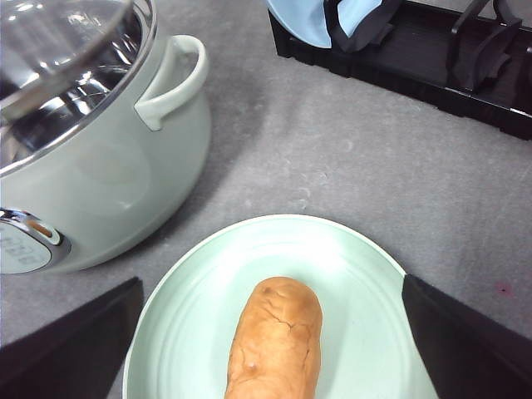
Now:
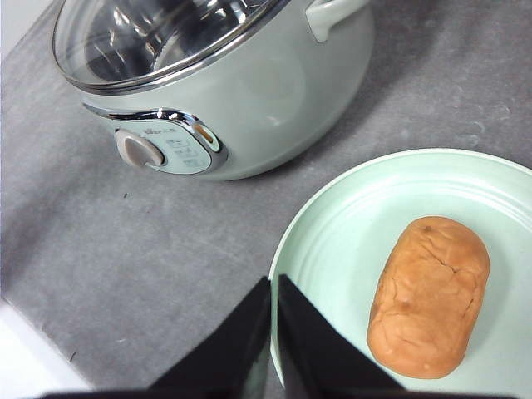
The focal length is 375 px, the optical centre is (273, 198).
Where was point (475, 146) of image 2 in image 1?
[304, 209]
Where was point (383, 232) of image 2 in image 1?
[237, 298]
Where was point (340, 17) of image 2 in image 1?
[167, 111]
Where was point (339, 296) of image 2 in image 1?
[202, 372]
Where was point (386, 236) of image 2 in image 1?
[241, 301]
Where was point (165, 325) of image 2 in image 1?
out of view
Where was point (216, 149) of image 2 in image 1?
[56, 242]
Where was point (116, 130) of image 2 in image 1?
out of view
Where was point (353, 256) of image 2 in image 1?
[212, 327]
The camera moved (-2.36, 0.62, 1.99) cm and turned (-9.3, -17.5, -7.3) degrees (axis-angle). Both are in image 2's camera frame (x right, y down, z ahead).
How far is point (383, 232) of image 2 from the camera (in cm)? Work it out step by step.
Match in image 1: (237, 298)
Lens distortion: small
Without the rotation = (237, 298) rotated by (9.3, 17.5, 7.3) degrees = (344, 238)
Parallax in x = 344 - 383 = -39 px
Pixels from centre = 344 - 273 = 71 px
Depth = (focal length * move right - pixels from centre * move ahead) / parallax = (375 * (-2.36) - 71 * 1.99) / (-39) = (-885 - 141.29) / (-39) = -1026.29 / (-39) = 26.3 cm
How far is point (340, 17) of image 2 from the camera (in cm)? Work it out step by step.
Match in image 1: (167, 111)
Lens distortion: small
Without the rotation = (167, 111) rotated by (9.3, 17.5, 7.3) degrees = (298, 42)
Parallax in x = 298 - 340 = -42 px
Pixels from centre = 298 - 273 = 25 px
Depth = (focal length * move right - pixels from centre * move ahead) / parallax = (375 * (-2.36) - 25 * 1.99) / (-42) = (-885 - 49.75) / (-42) = -934.75 / (-42) = 22.3 cm
